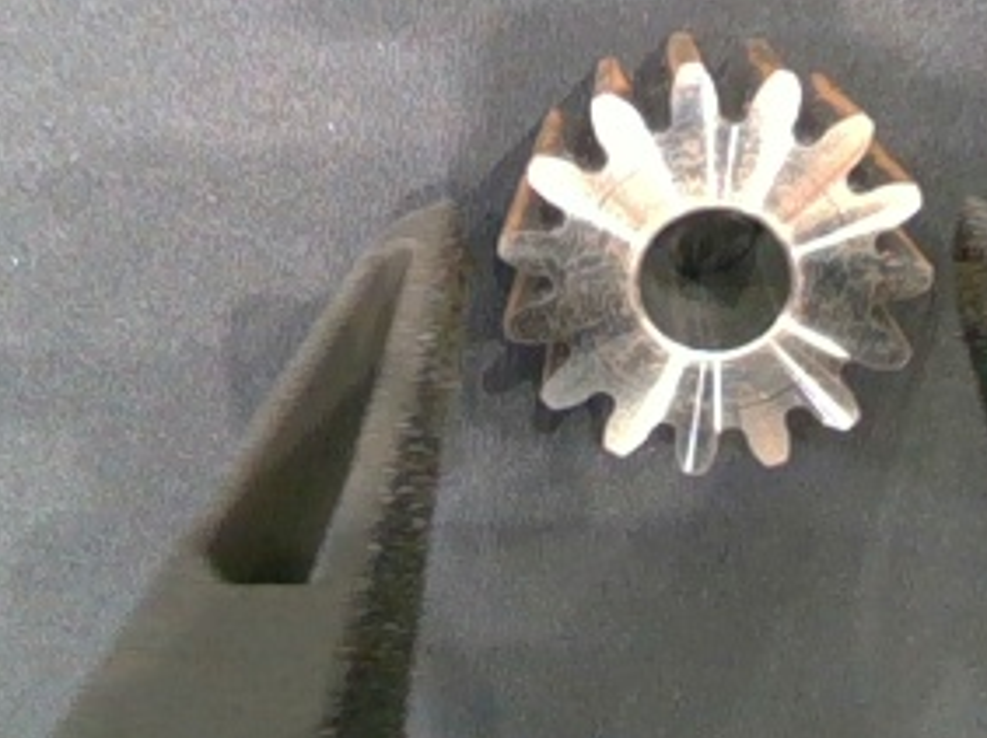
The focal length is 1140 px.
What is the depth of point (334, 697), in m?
0.07
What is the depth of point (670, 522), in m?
0.15
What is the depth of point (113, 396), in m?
0.14
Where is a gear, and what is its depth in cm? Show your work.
Position in the image: (712, 271)
Edges: (516, 197), (885, 307)
Apparent span = √((885 - 516)² + (307 - 197)²) = 385 px
Physical span ≈ 3.8 cm
Depth = focal length × physical span / apparent span = 1140 × 3.8 / 385 = 11.3 cm
